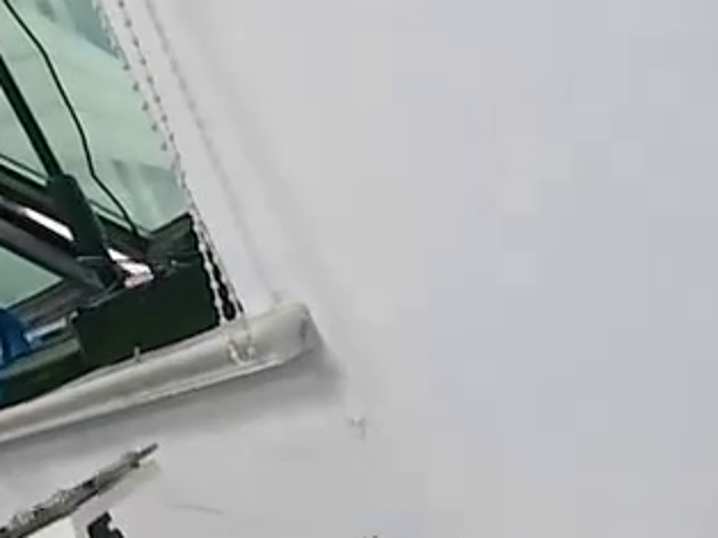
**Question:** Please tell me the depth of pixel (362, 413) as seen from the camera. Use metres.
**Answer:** Looks like 0.705 metres.

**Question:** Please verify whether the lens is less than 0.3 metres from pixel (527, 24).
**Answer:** No

